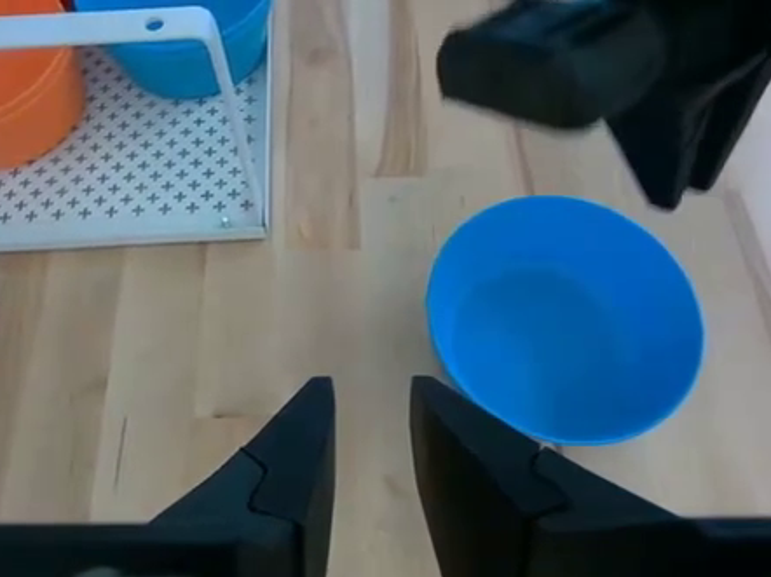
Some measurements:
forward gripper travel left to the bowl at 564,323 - 7.0 inches
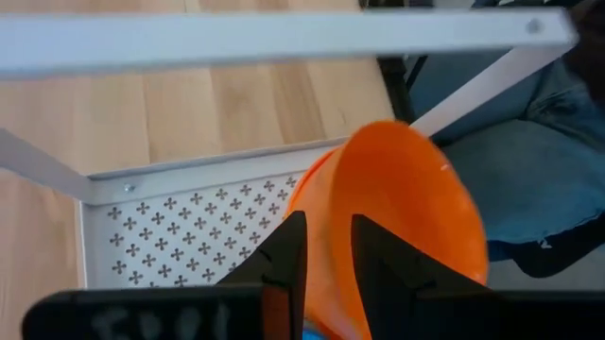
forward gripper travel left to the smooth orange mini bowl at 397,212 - 2.8 inches
